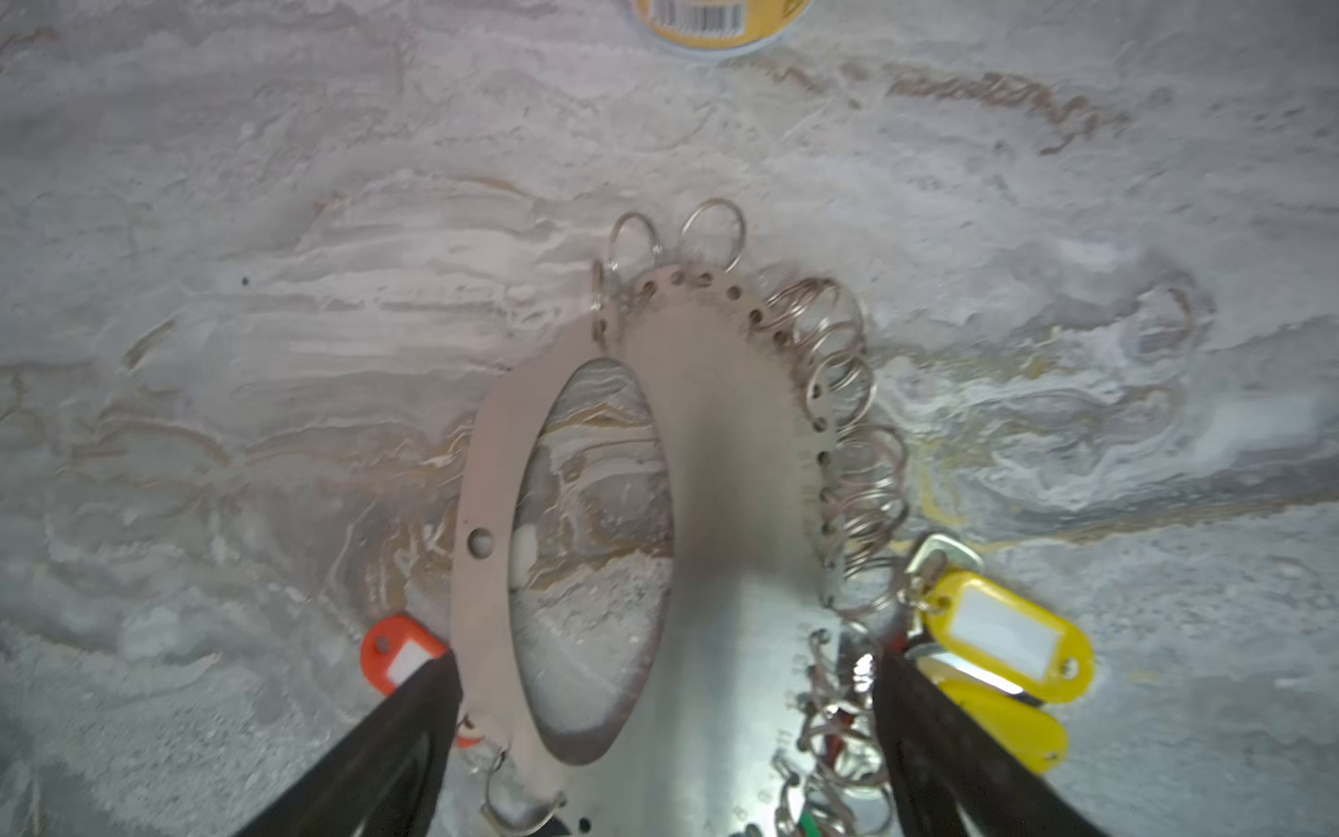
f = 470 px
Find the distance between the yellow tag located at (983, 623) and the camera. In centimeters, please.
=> 13.5 centimeters.
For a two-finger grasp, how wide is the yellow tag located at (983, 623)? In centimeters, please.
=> 2.2 centimeters.
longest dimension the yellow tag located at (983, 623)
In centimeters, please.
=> 5.0 centimeters.
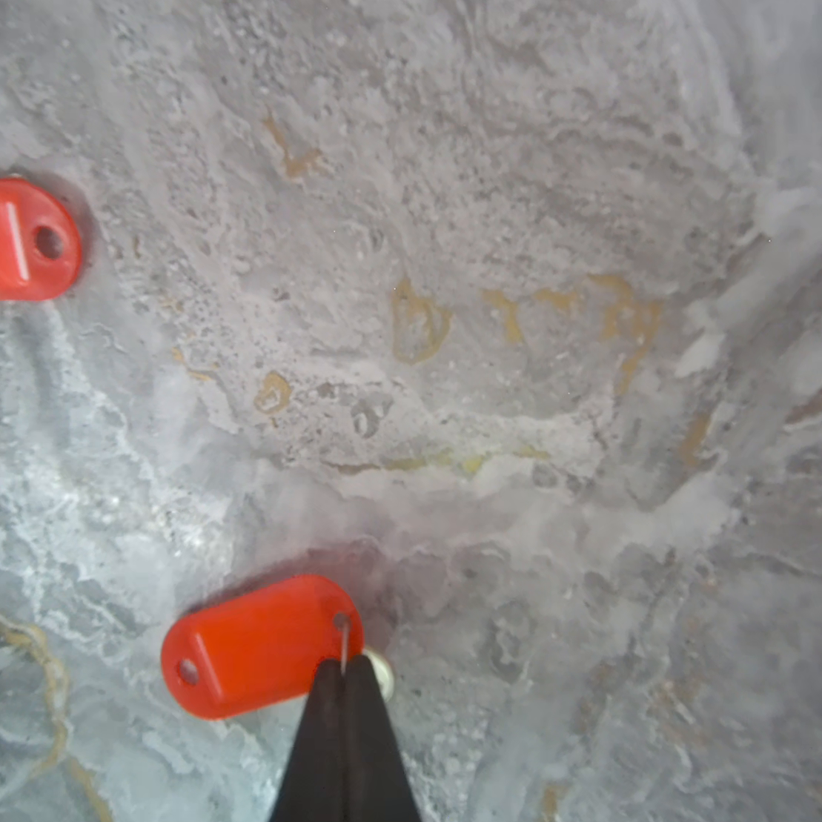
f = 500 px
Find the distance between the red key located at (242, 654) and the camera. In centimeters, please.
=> 10.8 centimeters.
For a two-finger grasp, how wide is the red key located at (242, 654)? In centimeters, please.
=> 2.3 centimeters.
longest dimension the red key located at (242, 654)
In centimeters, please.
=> 4.5 centimeters.
